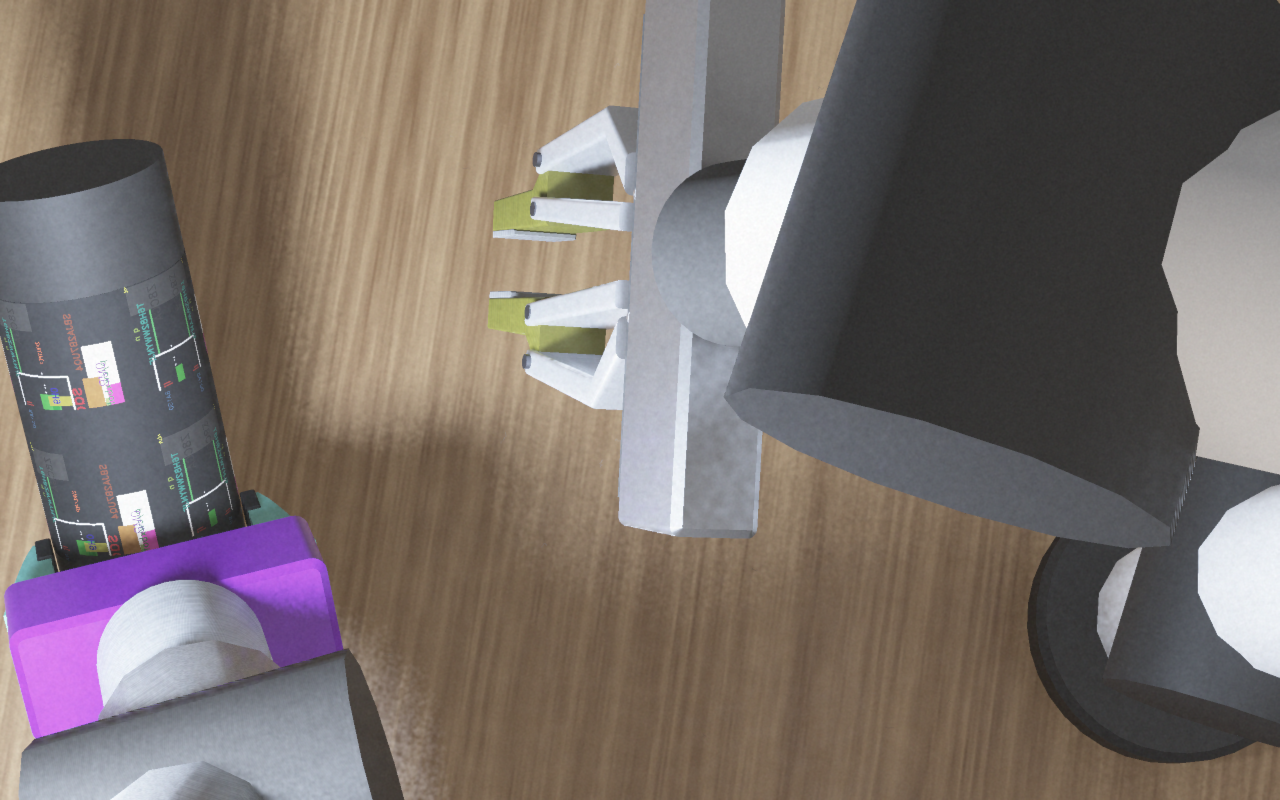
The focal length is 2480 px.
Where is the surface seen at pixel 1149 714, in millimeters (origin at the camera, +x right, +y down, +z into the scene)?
(223, 138, 1086)

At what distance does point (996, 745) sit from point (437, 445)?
288 millimetres

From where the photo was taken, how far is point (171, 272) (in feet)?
3.110

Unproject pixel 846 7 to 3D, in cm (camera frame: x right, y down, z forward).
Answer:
(9.8, -18.6, 117.5)

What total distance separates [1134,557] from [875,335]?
0.604 meters

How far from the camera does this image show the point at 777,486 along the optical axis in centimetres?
113.8

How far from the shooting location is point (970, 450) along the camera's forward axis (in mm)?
475

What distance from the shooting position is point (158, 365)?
94.7 centimetres

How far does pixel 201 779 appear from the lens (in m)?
0.715

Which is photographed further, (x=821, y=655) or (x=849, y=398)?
(x=821, y=655)

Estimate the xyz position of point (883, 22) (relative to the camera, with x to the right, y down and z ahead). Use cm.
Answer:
(4.9, -7.6, 49.7)

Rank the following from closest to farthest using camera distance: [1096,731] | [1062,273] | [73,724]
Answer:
[1062,273], [73,724], [1096,731]

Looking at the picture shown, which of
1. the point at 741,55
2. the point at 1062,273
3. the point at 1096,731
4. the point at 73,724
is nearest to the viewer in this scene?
the point at 1062,273

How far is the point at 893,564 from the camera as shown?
1132mm

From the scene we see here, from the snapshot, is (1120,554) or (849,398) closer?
(849,398)

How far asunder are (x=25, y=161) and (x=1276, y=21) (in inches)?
23.74

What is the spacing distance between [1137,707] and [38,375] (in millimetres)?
490

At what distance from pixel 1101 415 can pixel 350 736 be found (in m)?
0.325

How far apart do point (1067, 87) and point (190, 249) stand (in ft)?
2.449

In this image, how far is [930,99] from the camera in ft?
1.573

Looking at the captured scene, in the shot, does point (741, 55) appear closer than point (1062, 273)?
No

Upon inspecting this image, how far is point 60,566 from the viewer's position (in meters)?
0.989

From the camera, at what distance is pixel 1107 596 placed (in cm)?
107.2
